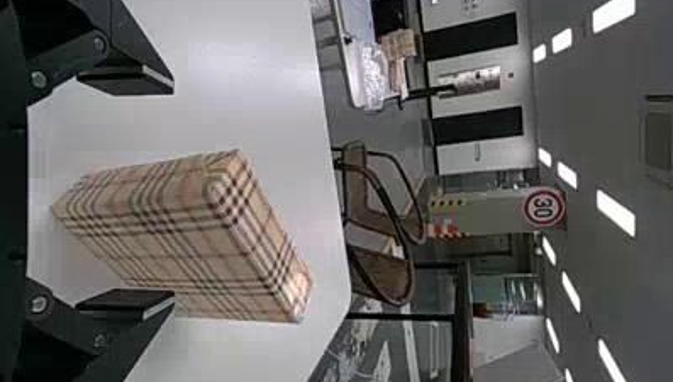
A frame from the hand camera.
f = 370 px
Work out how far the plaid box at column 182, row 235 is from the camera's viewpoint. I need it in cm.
17.1 centimeters
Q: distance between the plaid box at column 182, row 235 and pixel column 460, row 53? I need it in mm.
10078 millimeters
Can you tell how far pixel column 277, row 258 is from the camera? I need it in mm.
188 millimeters
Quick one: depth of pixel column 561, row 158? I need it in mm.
7000 millimeters
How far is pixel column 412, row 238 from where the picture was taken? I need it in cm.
179.4 centimeters
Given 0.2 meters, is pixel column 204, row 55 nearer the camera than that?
No
